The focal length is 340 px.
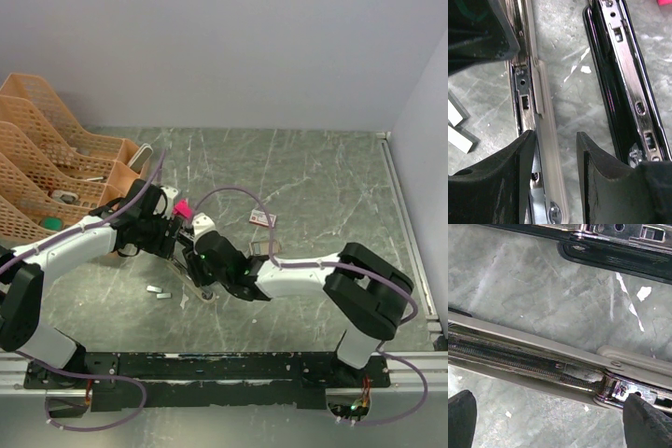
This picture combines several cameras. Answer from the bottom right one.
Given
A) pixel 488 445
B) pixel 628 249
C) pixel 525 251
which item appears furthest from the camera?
pixel 488 445

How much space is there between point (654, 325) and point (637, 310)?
1.4 cm

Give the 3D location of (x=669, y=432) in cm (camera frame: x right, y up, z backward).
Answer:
(3.2, -2.7, -9.5)

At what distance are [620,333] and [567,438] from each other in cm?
7.4

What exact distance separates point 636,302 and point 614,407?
6.0cm

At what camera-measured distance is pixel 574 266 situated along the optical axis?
0.18 m

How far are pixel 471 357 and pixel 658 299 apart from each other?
106 millimetres

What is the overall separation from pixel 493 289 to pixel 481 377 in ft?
0.17

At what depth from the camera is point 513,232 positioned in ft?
0.58

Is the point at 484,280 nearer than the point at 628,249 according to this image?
No

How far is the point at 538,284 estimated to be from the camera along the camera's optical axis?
185 millimetres

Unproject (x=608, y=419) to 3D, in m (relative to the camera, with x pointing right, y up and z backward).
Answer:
(0.030, -0.052, -0.207)

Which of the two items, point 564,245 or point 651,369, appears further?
point 651,369

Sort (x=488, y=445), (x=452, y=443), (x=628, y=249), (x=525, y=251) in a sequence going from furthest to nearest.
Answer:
(x=488, y=445) → (x=525, y=251) → (x=628, y=249) → (x=452, y=443)

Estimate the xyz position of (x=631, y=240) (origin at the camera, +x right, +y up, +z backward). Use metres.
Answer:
(0.032, 0.043, -0.154)

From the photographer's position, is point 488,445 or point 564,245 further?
point 488,445

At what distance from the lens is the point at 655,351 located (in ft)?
0.65

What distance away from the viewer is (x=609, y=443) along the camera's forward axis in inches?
8.33

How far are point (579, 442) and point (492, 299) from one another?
10.2 centimetres

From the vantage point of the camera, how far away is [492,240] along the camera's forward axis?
178 mm

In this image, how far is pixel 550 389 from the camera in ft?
0.57

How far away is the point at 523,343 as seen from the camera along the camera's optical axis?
0.564 ft

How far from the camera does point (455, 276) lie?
18.1 cm
